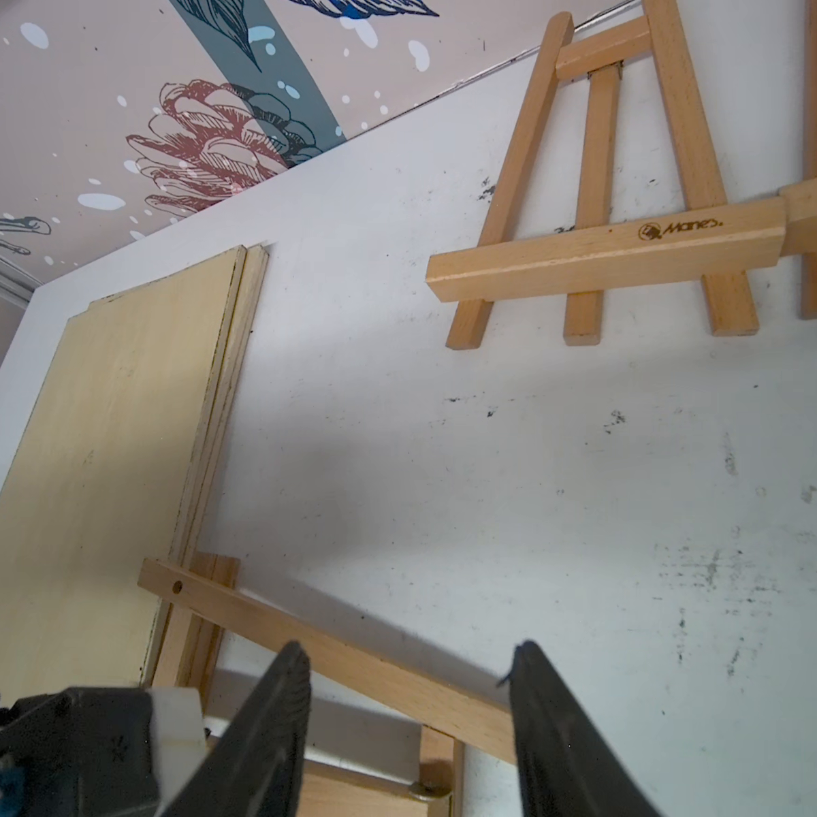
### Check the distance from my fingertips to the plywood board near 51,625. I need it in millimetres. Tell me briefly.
My estimate: 431 mm.

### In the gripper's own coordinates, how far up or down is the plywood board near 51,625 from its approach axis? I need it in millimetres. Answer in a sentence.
It's 236 mm down.

